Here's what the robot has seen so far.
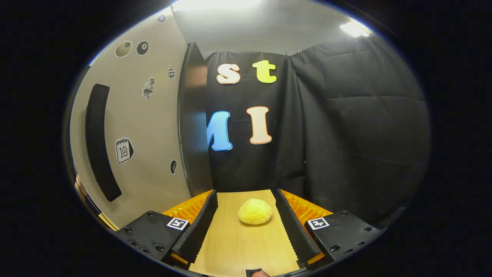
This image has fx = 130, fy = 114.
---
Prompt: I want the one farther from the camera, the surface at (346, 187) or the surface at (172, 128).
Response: The surface at (346, 187)

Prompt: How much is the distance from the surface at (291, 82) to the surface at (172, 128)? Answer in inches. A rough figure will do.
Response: 37 in

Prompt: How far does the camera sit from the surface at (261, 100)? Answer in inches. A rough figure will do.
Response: 34 in

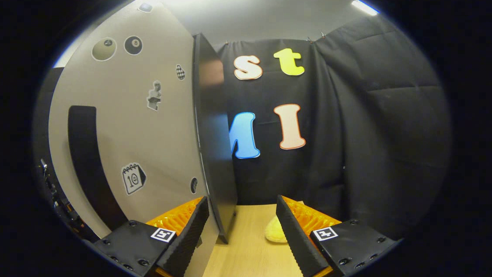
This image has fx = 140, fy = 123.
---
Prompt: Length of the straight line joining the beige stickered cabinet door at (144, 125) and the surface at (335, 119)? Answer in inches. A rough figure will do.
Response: 35 in

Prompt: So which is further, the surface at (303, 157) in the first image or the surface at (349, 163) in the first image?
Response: The surface at (303, 157) in the first image

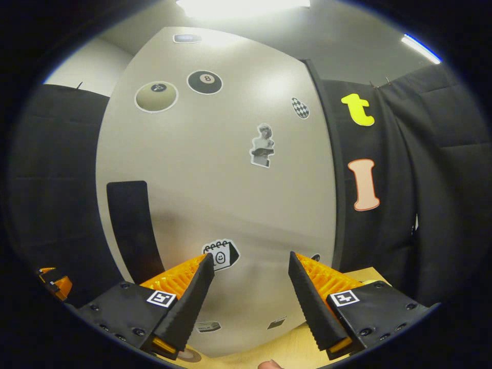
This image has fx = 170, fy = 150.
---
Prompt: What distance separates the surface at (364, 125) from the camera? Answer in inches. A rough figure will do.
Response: 28 in

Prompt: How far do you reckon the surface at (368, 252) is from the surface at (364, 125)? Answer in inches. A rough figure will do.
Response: 32 in

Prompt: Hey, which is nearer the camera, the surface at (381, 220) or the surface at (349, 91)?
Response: The surface at (381, 220)

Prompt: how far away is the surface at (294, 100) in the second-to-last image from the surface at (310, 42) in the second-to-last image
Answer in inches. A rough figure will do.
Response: 26 in

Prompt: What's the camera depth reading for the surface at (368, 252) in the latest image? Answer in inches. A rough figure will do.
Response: 25 in

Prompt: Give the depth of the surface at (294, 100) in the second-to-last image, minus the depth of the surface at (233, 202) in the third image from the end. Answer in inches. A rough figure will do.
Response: 5 in

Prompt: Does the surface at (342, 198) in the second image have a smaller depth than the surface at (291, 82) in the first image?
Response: Yes

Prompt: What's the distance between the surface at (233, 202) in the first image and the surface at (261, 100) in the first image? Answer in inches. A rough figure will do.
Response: 32 in

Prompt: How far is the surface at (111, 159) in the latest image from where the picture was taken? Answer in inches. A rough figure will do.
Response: 4 in

